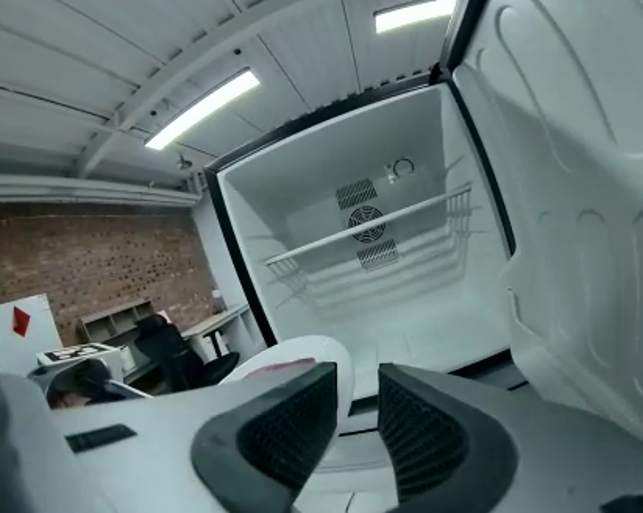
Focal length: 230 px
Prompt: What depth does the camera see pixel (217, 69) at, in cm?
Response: 167.2 centimetres

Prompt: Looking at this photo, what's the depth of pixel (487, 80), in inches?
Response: 6.6 inches

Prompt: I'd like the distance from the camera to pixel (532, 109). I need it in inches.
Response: 5.0 inches

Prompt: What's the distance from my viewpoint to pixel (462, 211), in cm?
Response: 36.8 centimetres

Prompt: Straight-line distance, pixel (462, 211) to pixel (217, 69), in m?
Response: 2.348 metres

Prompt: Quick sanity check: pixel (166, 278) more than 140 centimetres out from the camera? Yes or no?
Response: yes

